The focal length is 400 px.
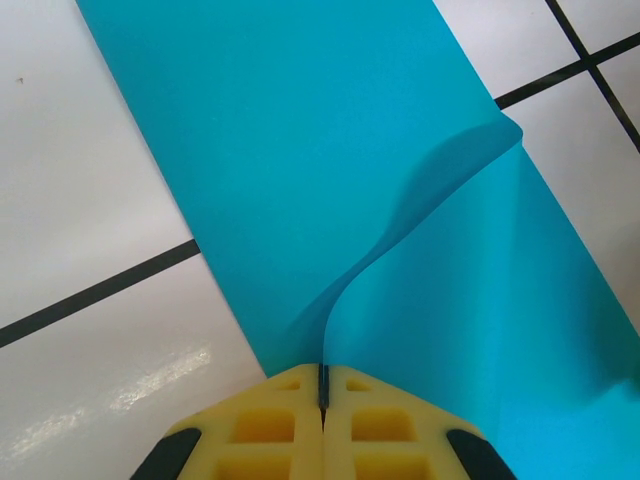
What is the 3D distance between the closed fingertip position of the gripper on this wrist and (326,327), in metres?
0.014

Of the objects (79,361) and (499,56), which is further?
(499,56)

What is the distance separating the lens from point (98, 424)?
0.290 ft

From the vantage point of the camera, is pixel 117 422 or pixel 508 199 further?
pixel 508 199

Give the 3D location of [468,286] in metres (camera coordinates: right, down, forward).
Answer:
(0.039, 0.011, 0.102)

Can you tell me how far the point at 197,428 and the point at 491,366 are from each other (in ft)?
0.242

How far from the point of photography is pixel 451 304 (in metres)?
0.101

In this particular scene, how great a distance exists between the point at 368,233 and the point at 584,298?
64mm

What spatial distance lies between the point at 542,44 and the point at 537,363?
98 mm

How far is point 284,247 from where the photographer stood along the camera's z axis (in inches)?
3.90

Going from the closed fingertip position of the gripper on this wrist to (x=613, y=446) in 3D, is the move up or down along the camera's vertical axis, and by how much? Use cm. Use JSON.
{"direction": "down", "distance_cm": 2.0}

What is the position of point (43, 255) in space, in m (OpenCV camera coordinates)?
(-0.065, 0.003, 0.093)

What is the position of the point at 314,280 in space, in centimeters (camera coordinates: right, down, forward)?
(-0.1, 0.9, 9.9)

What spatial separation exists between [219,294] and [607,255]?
0.111 m

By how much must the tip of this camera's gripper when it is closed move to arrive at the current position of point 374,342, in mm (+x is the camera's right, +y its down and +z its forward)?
(12, -10, 3)

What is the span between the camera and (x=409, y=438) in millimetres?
69

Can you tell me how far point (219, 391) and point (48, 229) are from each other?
0.056 meters

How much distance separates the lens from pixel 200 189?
10.0 cm

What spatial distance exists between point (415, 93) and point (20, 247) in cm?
11.0

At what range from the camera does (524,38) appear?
12.3 cm

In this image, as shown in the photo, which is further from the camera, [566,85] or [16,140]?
[566,85]

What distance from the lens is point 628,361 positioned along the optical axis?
10.8 cm

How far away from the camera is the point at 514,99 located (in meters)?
0.119

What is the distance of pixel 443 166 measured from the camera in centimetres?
11.0

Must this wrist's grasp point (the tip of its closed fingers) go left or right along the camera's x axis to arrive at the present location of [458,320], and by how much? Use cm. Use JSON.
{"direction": "right", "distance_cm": 3.4}
